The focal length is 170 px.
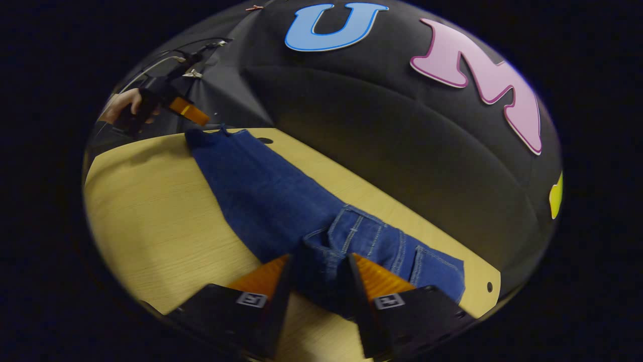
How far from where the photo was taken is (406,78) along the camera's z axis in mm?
223

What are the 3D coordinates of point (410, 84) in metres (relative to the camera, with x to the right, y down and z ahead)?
(0.178, -0.230, 0.228)

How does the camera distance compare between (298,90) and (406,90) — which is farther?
(298,90)

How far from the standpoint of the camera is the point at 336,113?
0.38 meters

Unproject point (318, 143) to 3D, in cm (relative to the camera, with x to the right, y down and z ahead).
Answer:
(-1.2, -14.3, 47.5)

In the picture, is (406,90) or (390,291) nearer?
(390,291)

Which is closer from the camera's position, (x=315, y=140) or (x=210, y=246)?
(x=210, y=246)

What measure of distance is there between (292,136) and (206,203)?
0.42 metres

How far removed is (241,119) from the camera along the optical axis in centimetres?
61.1

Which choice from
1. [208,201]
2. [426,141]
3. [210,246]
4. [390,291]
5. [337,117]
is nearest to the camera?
[390,291]

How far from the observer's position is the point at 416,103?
9.63 inches

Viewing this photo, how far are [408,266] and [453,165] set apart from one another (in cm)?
25.2

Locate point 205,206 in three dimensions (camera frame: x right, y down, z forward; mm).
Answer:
(-168, 35, 185)

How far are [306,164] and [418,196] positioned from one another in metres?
0.30

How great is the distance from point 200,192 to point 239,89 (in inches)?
24.61

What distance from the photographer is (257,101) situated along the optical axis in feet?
1.81

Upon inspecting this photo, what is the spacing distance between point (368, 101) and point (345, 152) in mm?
167

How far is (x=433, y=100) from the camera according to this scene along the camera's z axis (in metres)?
0.22

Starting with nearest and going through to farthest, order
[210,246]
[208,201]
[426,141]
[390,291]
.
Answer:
[390,291]
[210,246]
[208,201]
[426,141]

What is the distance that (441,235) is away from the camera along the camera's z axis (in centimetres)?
32.0

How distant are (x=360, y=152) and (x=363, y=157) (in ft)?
0.05

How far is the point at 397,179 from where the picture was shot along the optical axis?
0.37 metres

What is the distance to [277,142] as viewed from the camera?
473mm
